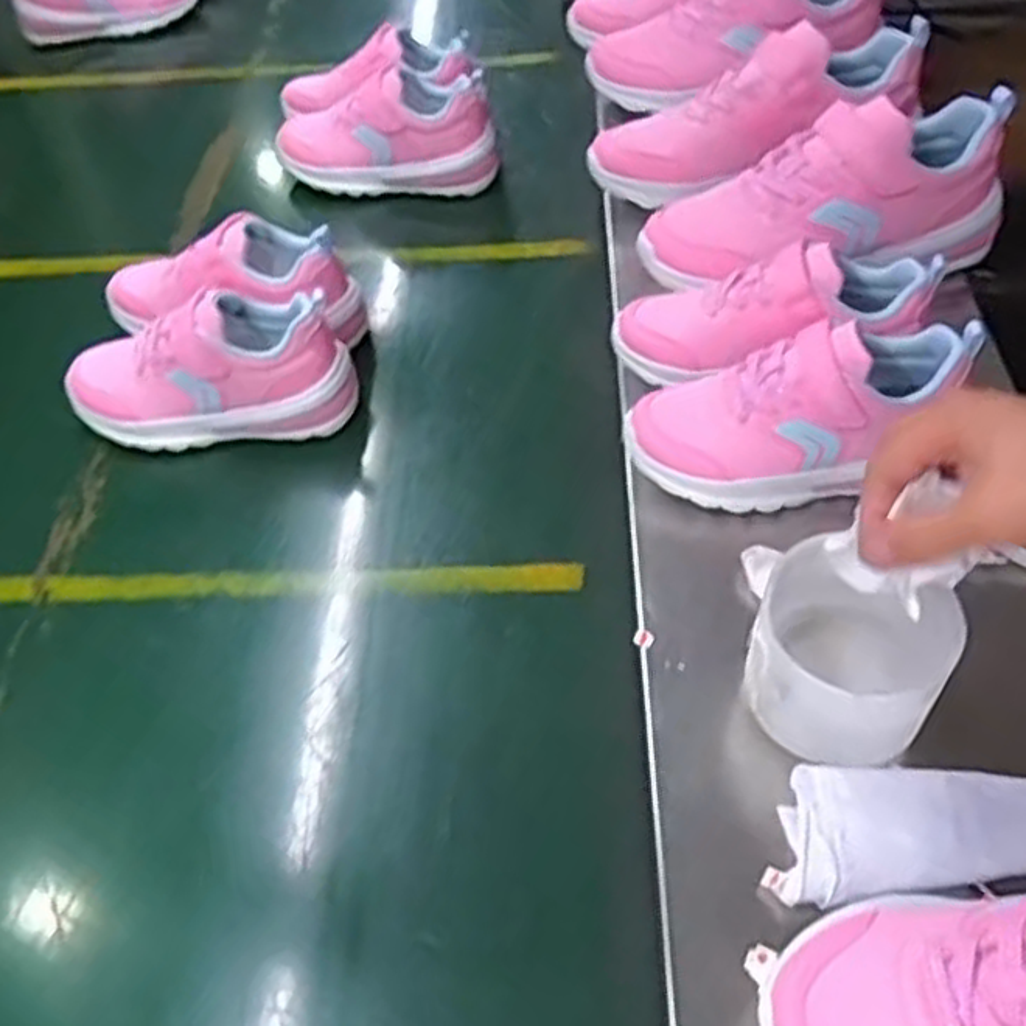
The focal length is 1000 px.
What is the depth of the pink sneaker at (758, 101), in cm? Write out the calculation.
Edges: (587, 167), (929, 34)
Physical size across the line of sight ≈ 29.4 cm
Size in the image = sqrt((929 - 587)^2 + (167 - 34)^2) = 367 px
Distance from the camera = focal length * physical size / size in the image = 1000 * 29.4 / 367 = 80.1 cm
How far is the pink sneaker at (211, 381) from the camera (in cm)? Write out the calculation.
Edges: (64, 383), (352, 357)
Physical size across the line of sight ≈ 20.6 cm
Size in the image = sqrt((352 - 64)^2 + (383 - 357)^2) = 289 px
Distance from the camera = focal length * physical size / size in the image = 1000 * 20.6 / 289 = 71.3 cm
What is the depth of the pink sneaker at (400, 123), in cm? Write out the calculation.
Edges: (276, 134), (496, 133)
Physical size across the line of sight ≈ 20.2 cm
Size in the image = sqrt((496 - 276)^2 + (134 - 133)^2) = 220 px
Distance from the camera = focal length * physical size / size in the image = 1000 * 20.2 / 220 = 91.8 cm
